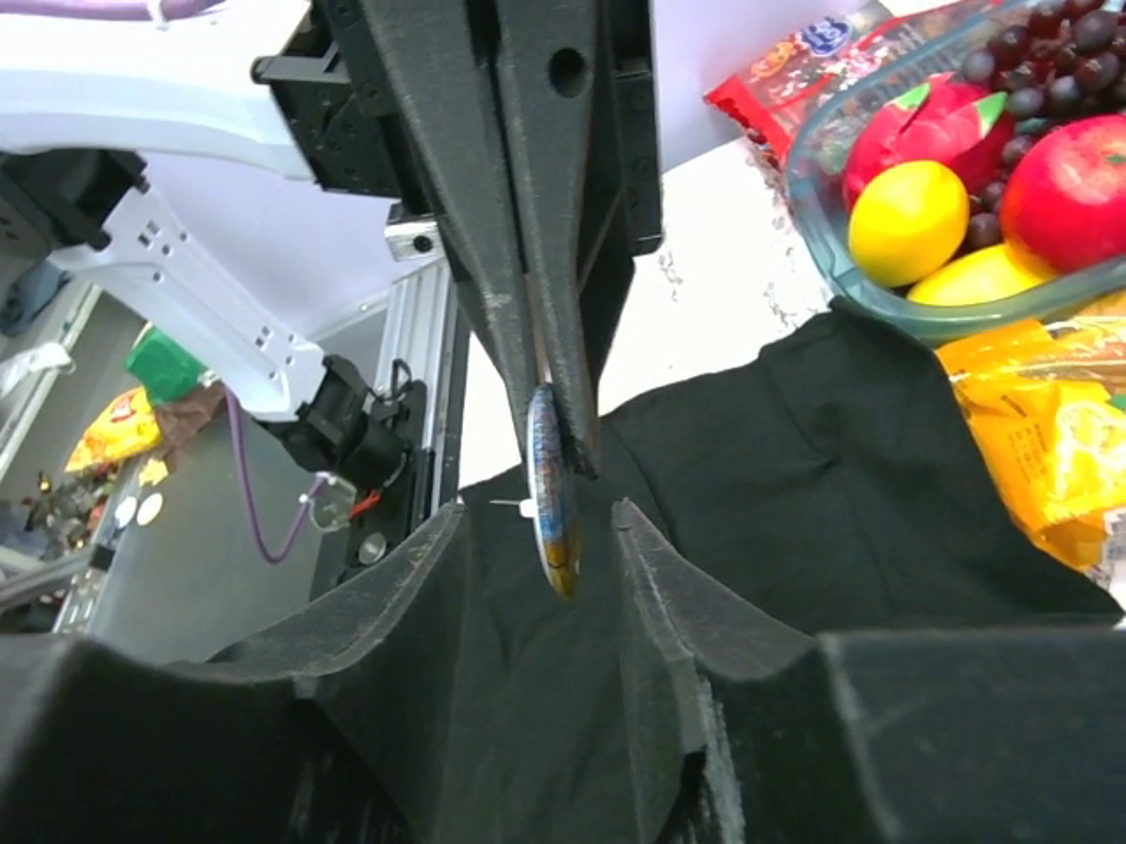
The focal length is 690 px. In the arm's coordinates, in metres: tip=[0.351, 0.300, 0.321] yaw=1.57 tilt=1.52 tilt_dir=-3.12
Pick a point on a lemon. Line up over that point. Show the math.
Lemon: at (908, 220)
Where the gripper would land: (820, 761)
Gap right in the picture ≈ 0.129 m
Gap up in the picture ≈ 0.265 m
Picture right, in the arm's axes = (cos(yaw), sin(yaw)) = (cos(1.57), sin(1.57)) = (0.001, 1.000)
Picture up, in the arm's axes = (-sin(yaw), cos(yaw)) = (-1.000, 0.001)
Move = gap right × picture right + gap up × picture up = 0.129 × (0.001, 1.000) + 0.265 × (-1.000, 0.001) = (-0.265, 0.129) m
Goal = tip + move = (0.351, 0.300) + (-0.265, 0.129) = (0.086, 0.429) m
Length of the move = √((-0.265)² + 0.129²) = 0.295 m
Lined up before the move (within 0.02 m)? 0.295 ≥ 0.02, so no
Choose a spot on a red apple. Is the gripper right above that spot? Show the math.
Red apple: at (1065, 194)
Where the gripper would land: (820, 761)
Gap right in the picture ≈ 0.194 m
Gap up in the picture ≈ 0.223 m
Picture right, in the arm's axes = (cos(yaw), sin(yaw)) = (cos(1.57), sin(1.57)) = (0.001, 1.000)
Picture up, in the arm's axes = (-sin(yaw), cos(yaw)) = (-1.000, 0.001)
Move = gap right × picture right + gap up × picture up = 0.194 × (0.001, 1.000) + 0.223 × (-1.000, 0.001) = (-0.223, 0.194) m
Goal = tip + move = (0.351, 0.300) + (-0.223, 0.194) = (0.128, 0.494) m
Length of the move = √((-0.223)² + 0.194²) = 0.296 m
Lined up (within 0.02 m)? 0.296 ≥ 0.02, so no
